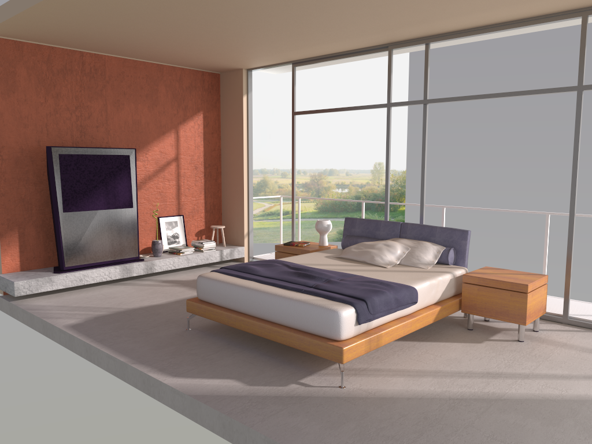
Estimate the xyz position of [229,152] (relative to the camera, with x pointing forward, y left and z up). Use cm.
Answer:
(859, 111, 116)

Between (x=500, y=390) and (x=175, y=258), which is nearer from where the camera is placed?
(x=500, y=390)

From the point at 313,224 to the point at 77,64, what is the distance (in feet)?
64.3

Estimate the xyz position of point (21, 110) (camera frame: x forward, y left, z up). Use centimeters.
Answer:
(640, 343, 139)

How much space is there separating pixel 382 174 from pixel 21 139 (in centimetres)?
2123

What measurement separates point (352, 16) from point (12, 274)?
5.05 m

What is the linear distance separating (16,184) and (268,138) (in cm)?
1919

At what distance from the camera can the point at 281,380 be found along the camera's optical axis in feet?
12.9

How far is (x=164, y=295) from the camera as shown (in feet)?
21.1

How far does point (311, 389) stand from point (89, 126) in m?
5.09

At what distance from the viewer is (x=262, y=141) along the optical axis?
2513cm

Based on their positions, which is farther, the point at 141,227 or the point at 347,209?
the point at 347,209

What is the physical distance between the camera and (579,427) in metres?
3.24

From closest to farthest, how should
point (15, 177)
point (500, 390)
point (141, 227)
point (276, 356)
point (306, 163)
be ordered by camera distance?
point (500, 390)
point (276, 356)
point (15, 177)
point (141, 227)
point (306, 163)

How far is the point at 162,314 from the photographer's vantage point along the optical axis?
5616mm

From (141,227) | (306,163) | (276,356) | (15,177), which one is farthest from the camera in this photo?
(306,163)

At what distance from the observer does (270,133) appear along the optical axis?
2513cm

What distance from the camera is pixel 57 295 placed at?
21.0ft

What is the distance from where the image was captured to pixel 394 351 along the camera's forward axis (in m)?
4.53

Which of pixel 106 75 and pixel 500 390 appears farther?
pixel 106 75

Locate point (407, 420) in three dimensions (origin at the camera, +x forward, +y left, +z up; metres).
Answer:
(3.32, -0.72, -1.29)

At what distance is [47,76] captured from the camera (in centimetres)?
659

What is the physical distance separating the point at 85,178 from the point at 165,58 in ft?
7.07
